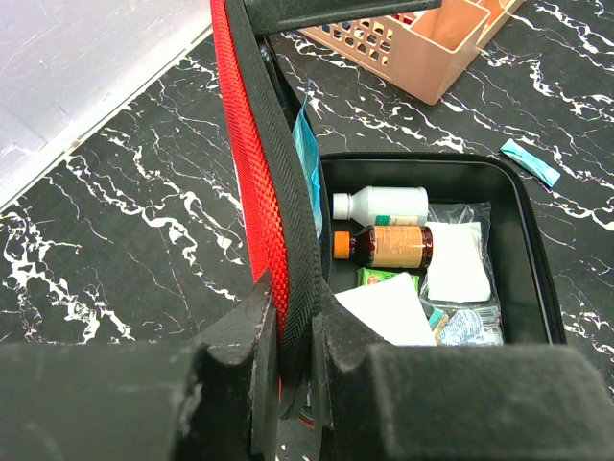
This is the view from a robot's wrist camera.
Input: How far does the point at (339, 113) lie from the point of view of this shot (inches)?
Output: 19.8
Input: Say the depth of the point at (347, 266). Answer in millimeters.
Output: 405
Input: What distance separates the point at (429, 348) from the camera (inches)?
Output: 1.3
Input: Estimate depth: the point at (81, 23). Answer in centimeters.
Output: 44.8
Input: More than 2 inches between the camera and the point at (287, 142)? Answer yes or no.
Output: yes
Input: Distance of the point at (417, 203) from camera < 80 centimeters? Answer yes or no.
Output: yes
